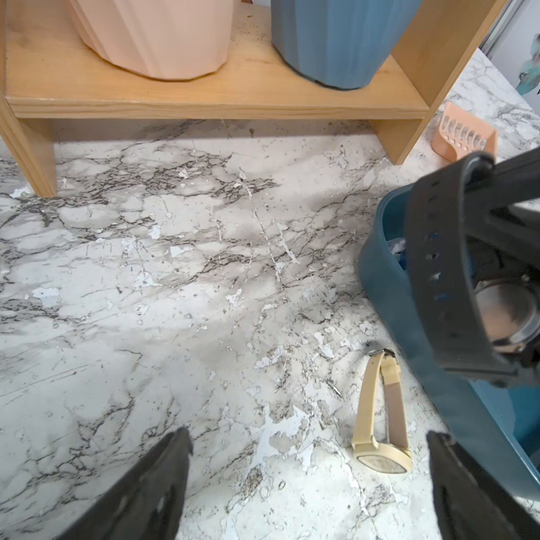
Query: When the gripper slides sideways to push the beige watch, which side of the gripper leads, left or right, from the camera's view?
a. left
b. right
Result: b.
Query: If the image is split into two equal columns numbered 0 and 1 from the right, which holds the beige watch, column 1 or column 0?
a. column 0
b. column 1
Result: a.
